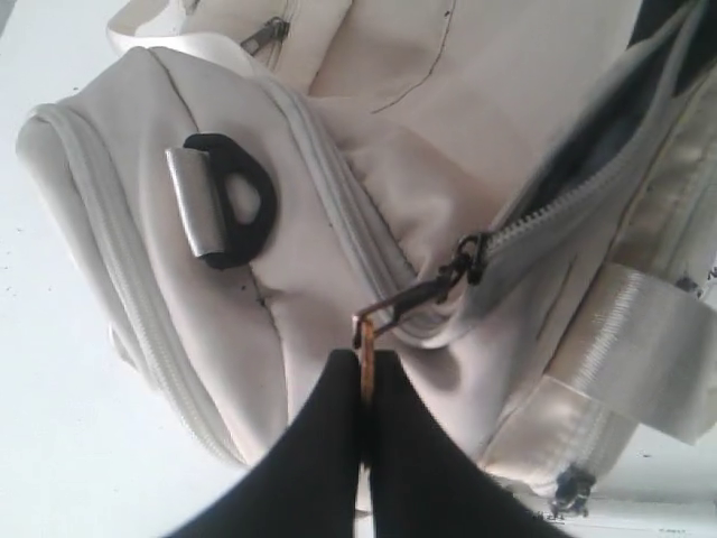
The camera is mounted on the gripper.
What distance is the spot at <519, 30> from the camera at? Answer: about 30.2 centimetres
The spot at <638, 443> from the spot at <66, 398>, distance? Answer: about 40.6 centimetres
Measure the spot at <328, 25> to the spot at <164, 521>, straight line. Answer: about 35.5 centimetres
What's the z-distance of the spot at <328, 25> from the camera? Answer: about 34.6 centimetres
